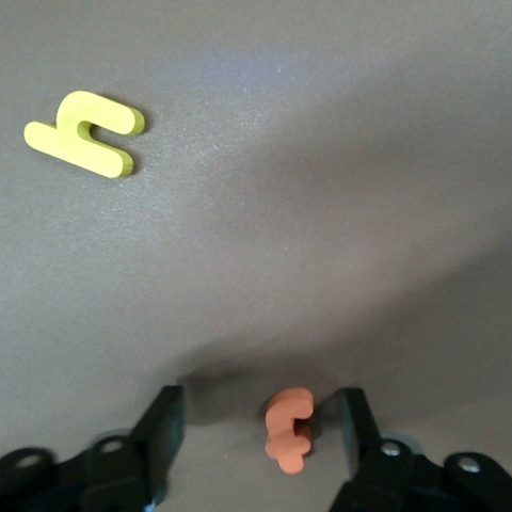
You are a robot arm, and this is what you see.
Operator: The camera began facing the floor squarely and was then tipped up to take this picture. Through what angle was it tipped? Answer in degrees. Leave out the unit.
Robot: 16
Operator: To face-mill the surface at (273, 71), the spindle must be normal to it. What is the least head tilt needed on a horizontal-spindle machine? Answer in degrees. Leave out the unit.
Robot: 90
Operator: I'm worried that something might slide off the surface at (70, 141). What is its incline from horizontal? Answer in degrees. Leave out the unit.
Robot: 0
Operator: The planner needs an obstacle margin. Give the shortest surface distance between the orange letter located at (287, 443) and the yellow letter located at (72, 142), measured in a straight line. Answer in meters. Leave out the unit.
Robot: 0.092
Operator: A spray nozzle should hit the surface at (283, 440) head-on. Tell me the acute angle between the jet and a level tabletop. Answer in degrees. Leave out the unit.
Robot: 89
